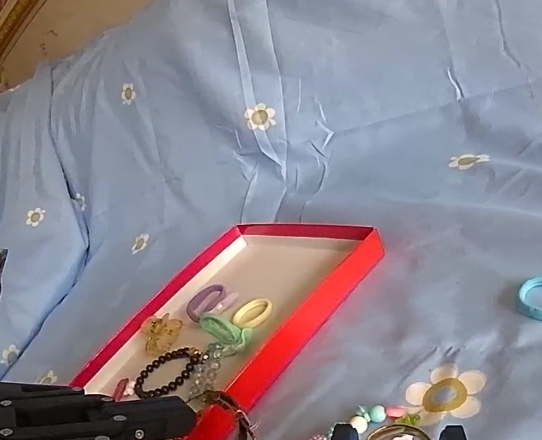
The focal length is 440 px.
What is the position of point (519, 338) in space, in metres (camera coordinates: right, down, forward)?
(0.140, 0.064, 0.210)

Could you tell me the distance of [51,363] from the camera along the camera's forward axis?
60.8 centimetres

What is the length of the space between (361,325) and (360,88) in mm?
398

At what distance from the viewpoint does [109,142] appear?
87.0 centimetres

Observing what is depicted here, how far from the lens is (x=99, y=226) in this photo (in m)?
0.93

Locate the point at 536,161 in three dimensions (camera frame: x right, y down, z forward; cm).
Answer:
(25.6, -7.2, 37.6)

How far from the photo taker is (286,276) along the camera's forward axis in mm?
417

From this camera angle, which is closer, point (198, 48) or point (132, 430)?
point (132, 430)

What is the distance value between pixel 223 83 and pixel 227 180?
6.23 inches

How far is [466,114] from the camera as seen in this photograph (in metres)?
0.49

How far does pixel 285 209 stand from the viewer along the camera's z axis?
0.58m

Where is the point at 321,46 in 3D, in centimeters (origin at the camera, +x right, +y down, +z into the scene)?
(6.0, -26.6, 62.3)

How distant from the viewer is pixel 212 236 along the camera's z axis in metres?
0.66

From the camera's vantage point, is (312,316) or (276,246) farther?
(276,246)

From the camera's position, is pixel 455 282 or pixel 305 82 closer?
pixel 455 282

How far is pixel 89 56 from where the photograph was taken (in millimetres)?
1001

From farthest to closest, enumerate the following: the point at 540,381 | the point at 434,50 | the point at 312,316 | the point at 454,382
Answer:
the point at 434,50
the point at 312,316
the point at 454,382
the point at 540,381

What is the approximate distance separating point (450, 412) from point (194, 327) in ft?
0.91

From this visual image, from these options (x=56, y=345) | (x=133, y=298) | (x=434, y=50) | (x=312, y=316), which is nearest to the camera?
(x=312, y=316)

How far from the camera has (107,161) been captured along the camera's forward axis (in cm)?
88.4

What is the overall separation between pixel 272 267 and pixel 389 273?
0.14 metres

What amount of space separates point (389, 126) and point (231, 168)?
25.7 cm

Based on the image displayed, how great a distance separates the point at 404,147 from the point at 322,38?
0.754 feet
